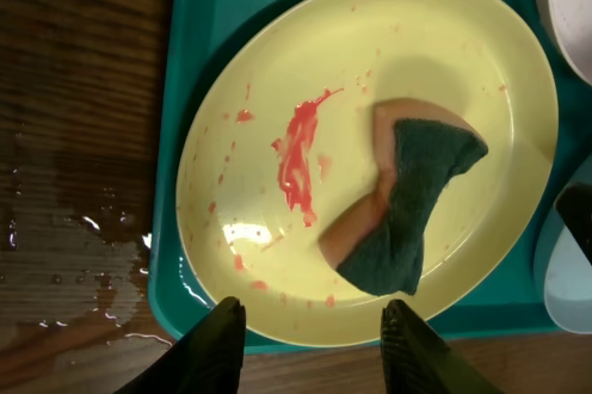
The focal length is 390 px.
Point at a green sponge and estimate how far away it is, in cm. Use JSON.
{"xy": [438, 149], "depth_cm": 17.0}
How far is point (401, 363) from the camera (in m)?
0.08
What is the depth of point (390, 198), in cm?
18.2
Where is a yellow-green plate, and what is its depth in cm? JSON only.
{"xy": [404, 35], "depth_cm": 17.0}
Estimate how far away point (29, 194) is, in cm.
15.5
